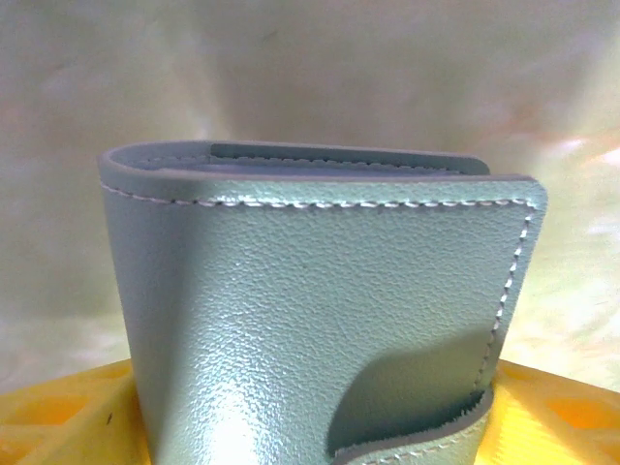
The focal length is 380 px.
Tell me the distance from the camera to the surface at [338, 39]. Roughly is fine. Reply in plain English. The surface at [338, 39] lies at roughly 10 cm from the camera.
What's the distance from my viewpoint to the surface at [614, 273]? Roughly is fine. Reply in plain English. From the viewpoint of this photo, the surface at [614, 273] is 12 cm away.
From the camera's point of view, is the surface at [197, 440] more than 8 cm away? no
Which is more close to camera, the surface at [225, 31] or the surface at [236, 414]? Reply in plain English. Between the surface at [225, 31] and the surface at [236, 414], the one more in the foreground is the surface at [236, 414].
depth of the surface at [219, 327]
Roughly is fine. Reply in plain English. The surface at [219, 327] is at a depth of 6 cm.
